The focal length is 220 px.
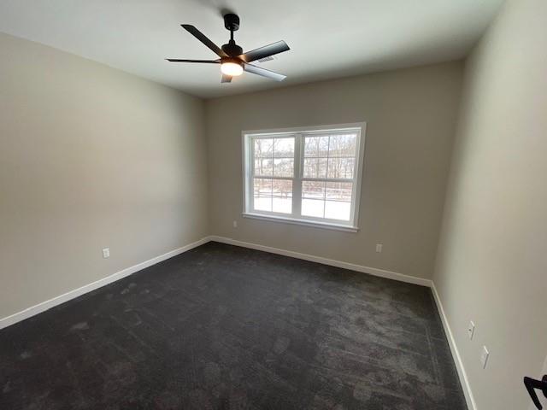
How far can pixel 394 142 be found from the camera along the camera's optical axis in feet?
8.73

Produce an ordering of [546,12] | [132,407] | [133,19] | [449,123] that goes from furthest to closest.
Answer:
1. [449,123]
2. [133,19]
3. [132,407]
4. [546,12]

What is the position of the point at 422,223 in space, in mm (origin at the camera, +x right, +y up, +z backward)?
(1815, -224, -2652)

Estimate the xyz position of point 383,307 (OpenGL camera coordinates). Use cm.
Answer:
(117, -109, -232)

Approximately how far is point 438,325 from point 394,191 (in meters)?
1.47

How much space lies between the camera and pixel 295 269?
3141 millimetres

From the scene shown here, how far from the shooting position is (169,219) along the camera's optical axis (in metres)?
3.50

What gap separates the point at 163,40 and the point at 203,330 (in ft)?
8.79

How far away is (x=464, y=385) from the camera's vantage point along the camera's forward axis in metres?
1.46

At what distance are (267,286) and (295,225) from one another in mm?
1120

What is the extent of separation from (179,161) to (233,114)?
120 centimetres

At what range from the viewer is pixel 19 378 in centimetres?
150

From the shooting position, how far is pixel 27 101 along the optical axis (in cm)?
200

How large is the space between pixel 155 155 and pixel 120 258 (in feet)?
4.87

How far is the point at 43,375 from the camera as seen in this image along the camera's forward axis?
153 centimetres

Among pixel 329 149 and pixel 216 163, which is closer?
pixel 329 149

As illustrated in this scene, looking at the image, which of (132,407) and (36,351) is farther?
(36,351)

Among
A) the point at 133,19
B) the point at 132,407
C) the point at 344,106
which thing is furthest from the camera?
the point at 344,106

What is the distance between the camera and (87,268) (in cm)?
254

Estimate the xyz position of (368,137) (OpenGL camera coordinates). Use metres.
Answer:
(1.21, 0.87, -2.78)

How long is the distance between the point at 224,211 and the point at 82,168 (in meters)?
2.13

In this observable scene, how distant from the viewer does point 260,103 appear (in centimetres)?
342

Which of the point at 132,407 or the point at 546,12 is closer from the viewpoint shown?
the point at 546,12
